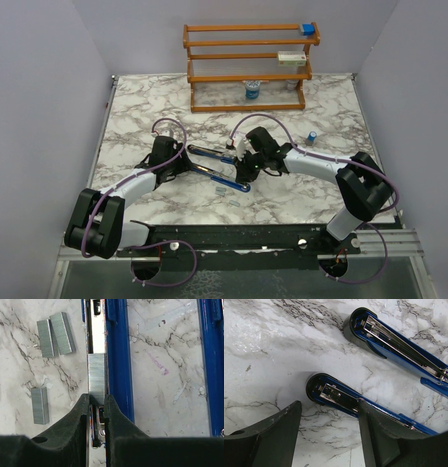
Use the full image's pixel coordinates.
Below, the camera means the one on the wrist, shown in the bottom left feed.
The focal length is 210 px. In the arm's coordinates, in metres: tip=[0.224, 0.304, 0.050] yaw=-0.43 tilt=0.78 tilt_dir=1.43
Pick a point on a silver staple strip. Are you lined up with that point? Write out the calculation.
Silver staple strip: at (96, 377)
Spot straight below the gripper: (109, 391)
Gap right in the picture ≈ -0.002 m
Gap up in the picture ≈ 0.014 m
Picture right, in the arm's axes = (cos(yaw), sin(yaw)) = (cos(-0.43), sin(-0.43)) = (0.909, -0.417)
Picture up, in the arm's axes = (-sin(yaw), cos(yaw)) = (0.417, 0.909)
Move = gap right · picture right + gap up · picture up = -0.002 · (0.909, -0.417) + 0.014 · (0.417, 0.909) = (0.004, 0.014) m
Target = tip + move = (0.224, 0.304) + (0.004, 0.014) = (0.228, 0.318) m
Length of the move = √(0.004² + 0.014²) = 0.015 m
Lined up (within 0.02 m)? 0.015 < 0.02, so yes
